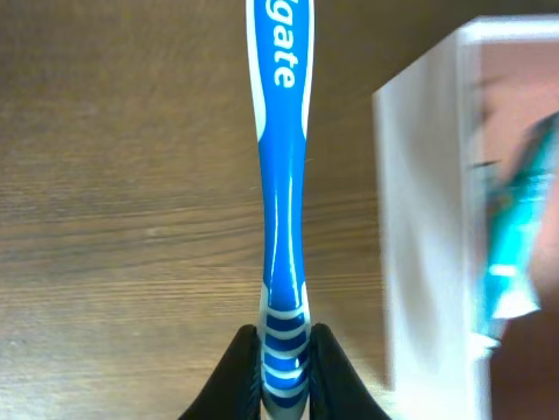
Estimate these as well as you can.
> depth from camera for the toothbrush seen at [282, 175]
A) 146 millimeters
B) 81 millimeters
B
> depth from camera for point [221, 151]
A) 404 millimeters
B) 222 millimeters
B
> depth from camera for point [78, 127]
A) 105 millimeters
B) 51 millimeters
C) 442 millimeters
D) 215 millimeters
D
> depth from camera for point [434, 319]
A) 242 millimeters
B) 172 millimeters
B
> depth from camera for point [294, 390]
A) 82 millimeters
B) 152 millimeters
A
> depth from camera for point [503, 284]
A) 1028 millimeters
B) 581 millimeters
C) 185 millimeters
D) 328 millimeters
C
